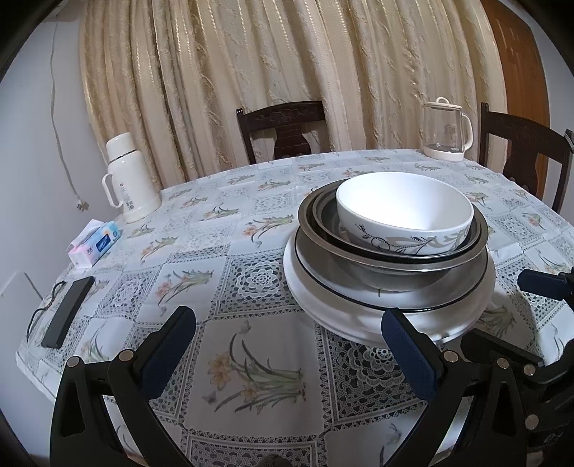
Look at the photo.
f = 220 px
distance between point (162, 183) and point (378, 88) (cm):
105
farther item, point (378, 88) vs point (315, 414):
point (378, 88)
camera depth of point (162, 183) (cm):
90
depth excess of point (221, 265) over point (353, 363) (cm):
13
